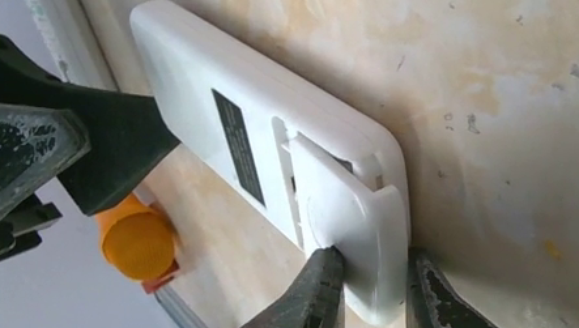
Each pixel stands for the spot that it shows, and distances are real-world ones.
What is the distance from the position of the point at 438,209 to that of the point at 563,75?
0.176 feet

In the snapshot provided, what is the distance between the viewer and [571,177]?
9.1 centimetres

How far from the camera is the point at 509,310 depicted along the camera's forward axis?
0.123m

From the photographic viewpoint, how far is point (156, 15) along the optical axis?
206 mm

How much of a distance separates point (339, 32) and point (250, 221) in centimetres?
14.6

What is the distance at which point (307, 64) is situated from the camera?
15.6 cm

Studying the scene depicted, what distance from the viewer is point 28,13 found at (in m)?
0.599

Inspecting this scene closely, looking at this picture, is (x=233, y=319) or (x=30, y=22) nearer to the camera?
(x=233, y=319)

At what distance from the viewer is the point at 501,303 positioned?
12.5cm

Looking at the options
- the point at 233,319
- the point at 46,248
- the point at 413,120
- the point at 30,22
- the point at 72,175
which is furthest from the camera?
the point at 46,248

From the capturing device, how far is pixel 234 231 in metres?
0.299

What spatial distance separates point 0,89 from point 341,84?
197mm

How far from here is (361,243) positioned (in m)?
0.131

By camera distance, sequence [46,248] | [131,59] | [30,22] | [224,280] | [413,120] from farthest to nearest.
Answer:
[46,248]
[30,22]
[224,280]
[131,59]
[413,120]

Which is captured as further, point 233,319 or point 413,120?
point 233,319

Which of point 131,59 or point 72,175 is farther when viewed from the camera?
point 131,59

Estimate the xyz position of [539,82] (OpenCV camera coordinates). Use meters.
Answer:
(0.042, -0.014, 0.090)

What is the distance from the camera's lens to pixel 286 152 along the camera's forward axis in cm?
15.0

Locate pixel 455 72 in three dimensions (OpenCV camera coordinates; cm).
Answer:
(3.2, -1.8, 10.6)

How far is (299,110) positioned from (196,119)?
69 millimetres

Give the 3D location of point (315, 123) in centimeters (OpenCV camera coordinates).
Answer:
(0.7, -0.9, 13.4)

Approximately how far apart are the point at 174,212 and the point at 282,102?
0.279 m
